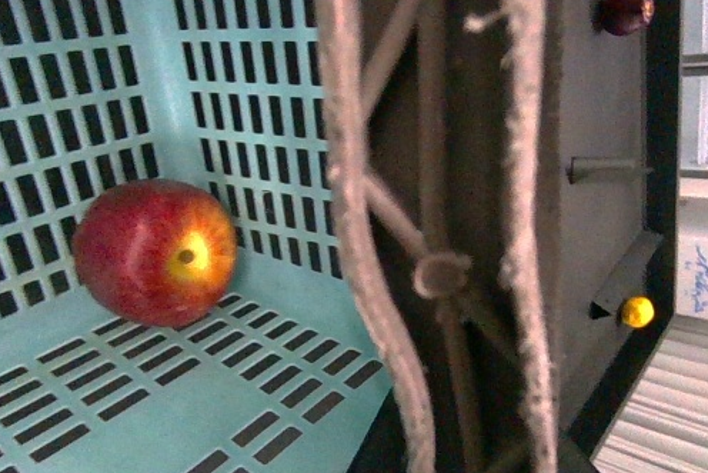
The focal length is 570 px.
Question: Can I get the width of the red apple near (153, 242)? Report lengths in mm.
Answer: 73 mm

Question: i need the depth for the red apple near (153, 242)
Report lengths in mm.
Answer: 265 mm

